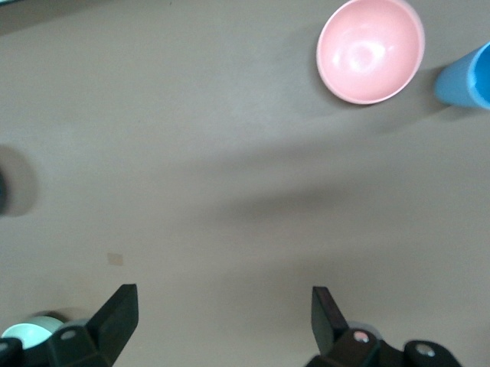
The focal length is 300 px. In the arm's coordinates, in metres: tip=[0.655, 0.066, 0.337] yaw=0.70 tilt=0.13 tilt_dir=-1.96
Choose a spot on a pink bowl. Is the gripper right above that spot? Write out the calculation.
Pink bowl: at (371, 42)
Going straight down, the gripper lands at: (261, 184)
Error right in the image ≈ 0.161 m
Error up in the image ≈ 0.212 m
Image right, in the arm's axes = (cos(yaw), sin(yaw)) = (cos(0.70), sin(0.70)) = (0.765, 0.644)
Image up, in the arm's axes = (-sin(yaw), cos(yaw)) = (-0.644, 0.765)
Move = error right × image right + error up × image up = 0.161 × (0.765, 0.644) + 0.212 × (-0.644, 0.765) = (-0.013, 0.266) m
Target = tip + move = (0.655, 0.066) + (-0.013, 0.266) = (0.642, 0.332) m
Length of the move = √((-0.013)² + 0.266²) = 0.266 m
Lined up (within 0.02 m)? 0.266 ≥ 0.02, so no
